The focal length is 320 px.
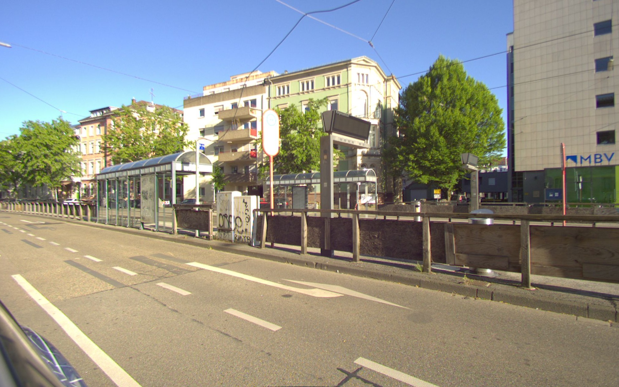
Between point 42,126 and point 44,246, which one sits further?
point 42,126

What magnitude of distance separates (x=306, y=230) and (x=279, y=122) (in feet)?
9.99

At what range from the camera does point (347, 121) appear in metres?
7.66

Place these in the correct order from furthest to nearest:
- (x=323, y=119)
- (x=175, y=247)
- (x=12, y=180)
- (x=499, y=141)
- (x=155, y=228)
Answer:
1. (x=12, y=180)
2. (x=499, y=141)
3. (x=155, y=228)
4. (x=175, y=247)
5. (x=323, y=119)

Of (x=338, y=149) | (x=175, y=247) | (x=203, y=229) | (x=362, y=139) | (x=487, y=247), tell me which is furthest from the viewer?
(x=338, y=149)

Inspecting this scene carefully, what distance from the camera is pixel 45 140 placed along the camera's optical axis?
52.5 meters

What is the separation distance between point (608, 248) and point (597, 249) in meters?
0.11

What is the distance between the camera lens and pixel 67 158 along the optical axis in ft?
180

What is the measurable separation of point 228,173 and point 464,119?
2910 cm

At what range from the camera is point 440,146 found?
28184mm

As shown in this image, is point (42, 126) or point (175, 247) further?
point (42, 126)

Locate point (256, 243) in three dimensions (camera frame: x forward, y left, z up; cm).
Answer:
(878, 133, -136)

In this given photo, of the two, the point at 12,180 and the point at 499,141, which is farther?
the point at 12,180

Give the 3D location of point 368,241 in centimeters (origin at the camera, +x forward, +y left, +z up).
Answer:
(635, -125, -94)

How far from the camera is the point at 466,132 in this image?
27851mm

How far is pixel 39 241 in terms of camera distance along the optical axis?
37.1ft

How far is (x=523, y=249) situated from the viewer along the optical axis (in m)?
4.64

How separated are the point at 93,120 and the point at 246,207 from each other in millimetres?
62631

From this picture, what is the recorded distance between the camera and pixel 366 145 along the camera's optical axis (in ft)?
26.9

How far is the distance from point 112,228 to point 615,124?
39827mm

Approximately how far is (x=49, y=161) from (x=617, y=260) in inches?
2678

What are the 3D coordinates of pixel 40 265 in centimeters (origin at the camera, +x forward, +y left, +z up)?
(717, 589, -158)

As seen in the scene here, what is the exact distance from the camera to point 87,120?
6121 centimetres
